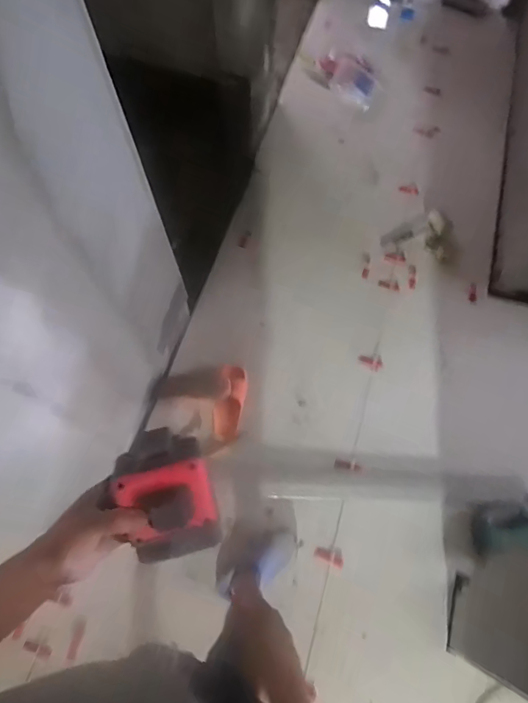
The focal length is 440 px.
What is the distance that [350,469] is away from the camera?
143.3cm

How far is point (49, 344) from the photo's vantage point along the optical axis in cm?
88.5

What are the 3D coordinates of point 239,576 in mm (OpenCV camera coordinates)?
(-72, 676, 1316)

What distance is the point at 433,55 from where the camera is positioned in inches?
81.91

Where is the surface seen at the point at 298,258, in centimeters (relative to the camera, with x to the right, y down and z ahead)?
(12.8, -34.5, 162.8)

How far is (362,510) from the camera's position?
137.4cm

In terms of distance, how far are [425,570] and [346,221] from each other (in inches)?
49.44

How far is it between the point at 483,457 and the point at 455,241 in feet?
2.759

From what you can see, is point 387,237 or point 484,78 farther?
point 484,78

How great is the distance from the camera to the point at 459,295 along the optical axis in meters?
1.742

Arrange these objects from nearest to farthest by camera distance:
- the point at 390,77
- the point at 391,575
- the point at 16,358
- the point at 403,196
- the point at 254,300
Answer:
the point at 16,358 < the point at 391,575 < the point at 254,300 < the point at 403,196 < the point at 390,77

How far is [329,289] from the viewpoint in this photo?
161.1cm

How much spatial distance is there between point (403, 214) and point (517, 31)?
1.124 m

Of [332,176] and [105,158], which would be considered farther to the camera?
[332,176]

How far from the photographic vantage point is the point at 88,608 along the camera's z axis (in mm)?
1295

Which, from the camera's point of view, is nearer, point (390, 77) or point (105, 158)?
point (105, 158)

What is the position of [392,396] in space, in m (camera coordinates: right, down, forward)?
(0.439, 0.153, 1.498)

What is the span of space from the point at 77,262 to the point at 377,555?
116.0cm

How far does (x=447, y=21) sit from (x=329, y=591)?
2.558 m

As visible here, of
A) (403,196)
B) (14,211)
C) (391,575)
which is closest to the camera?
(14,211)

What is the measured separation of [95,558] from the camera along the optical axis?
1.536 feet

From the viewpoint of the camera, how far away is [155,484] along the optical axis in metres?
0.461

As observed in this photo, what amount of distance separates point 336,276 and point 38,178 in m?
1.104
